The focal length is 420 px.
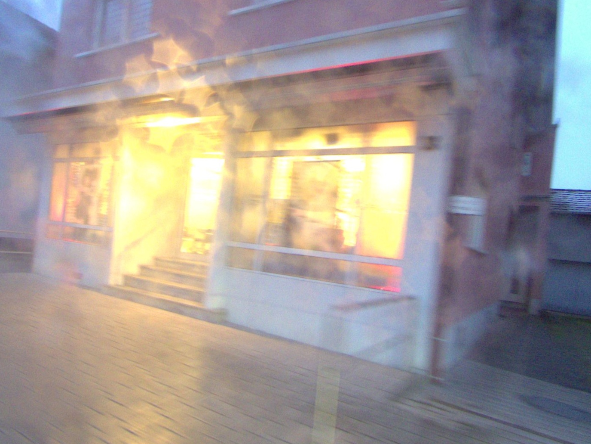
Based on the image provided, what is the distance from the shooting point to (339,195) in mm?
5773

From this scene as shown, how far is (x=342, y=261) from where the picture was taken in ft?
18.4

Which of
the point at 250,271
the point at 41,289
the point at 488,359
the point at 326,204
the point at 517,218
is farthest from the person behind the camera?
the point at 517,218

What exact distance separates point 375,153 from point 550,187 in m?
13.8

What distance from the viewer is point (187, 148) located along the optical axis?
860cm

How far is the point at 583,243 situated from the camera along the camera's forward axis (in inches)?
694

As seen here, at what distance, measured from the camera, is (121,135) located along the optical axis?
7.94 metres

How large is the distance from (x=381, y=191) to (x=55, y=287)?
6.42 m

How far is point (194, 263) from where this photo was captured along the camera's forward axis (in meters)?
8.09

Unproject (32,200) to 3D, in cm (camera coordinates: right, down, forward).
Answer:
(-863, -68, 1329)

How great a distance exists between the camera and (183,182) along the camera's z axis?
339 inches

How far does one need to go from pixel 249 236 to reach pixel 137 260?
2700 millimetres

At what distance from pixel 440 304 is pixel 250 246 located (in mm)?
2727

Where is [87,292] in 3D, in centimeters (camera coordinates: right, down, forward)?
(-390, 127, 758)

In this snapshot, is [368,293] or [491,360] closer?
[368,293]

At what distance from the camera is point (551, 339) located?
11495 millimetres

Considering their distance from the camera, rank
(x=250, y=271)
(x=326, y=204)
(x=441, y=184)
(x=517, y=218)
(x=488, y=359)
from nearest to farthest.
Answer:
(x=441, y=184) → (x=326, y=204) → (x=250, y=271) → (x=488, y=359) → (x=517, y=218)

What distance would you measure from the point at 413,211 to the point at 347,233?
3.46 feet

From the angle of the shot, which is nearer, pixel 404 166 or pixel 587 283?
pixel 404 166

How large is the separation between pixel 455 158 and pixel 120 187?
18.3ft

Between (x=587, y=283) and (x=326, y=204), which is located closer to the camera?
(x=326, y=204)

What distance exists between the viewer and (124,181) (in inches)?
301

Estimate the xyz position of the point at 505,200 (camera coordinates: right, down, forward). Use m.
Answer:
(5.66, -0.55, 12.10)
